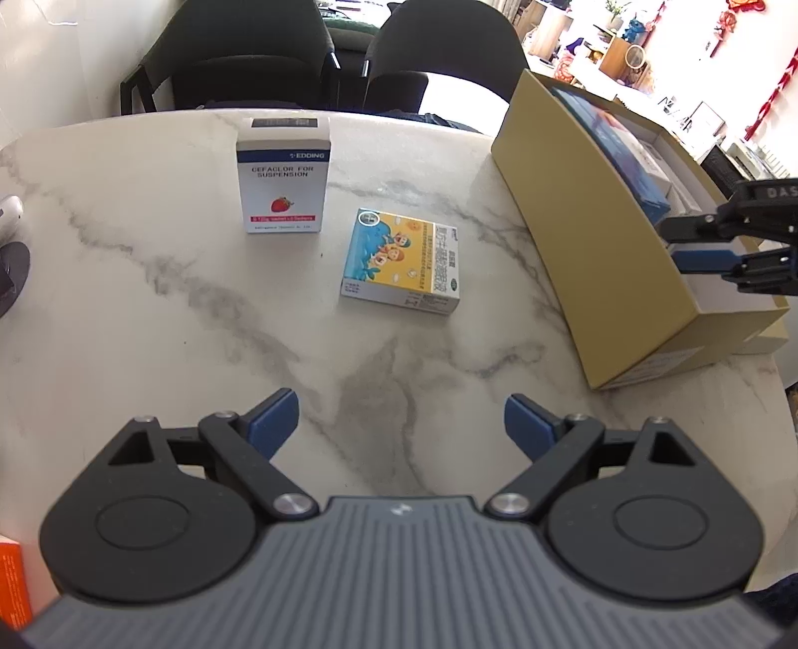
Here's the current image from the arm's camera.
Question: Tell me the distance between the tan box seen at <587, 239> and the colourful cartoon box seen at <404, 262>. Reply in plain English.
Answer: About 5.4 in apart.

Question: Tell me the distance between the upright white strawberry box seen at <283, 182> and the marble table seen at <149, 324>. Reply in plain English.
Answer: About 5.1 in apart.

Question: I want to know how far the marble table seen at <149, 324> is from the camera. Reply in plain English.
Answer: Somewhere near 7.9 in.

